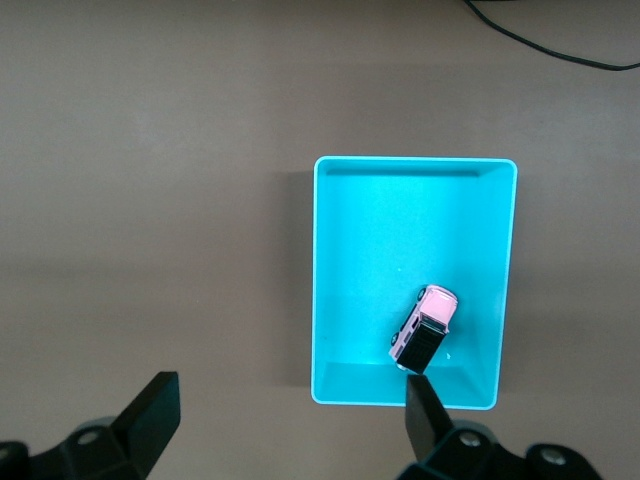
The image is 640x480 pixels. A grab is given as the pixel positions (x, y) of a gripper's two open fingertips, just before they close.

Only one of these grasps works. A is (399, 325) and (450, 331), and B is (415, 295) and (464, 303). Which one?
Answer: A

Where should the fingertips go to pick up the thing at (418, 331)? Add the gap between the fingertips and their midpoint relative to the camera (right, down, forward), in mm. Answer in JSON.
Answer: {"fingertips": [[398, 315], [446, 345]], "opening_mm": 83, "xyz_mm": [144, 128, 557]}

